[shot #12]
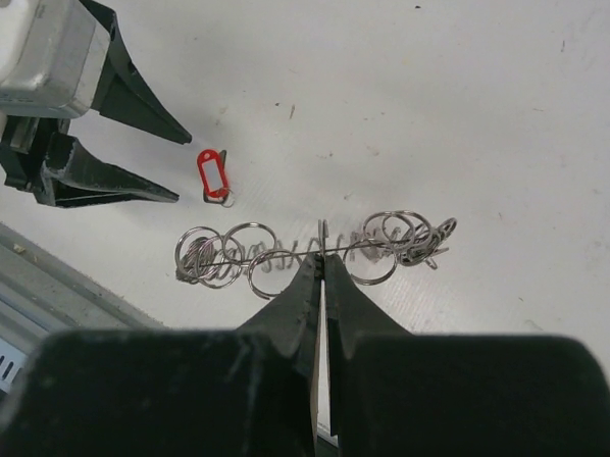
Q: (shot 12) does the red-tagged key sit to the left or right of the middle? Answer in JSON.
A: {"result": "left"}
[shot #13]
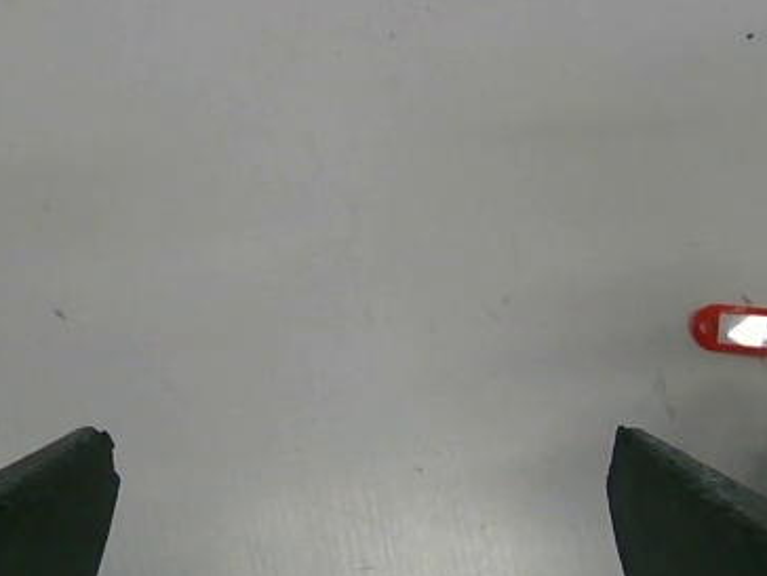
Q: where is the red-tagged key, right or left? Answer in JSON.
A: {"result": "right"}
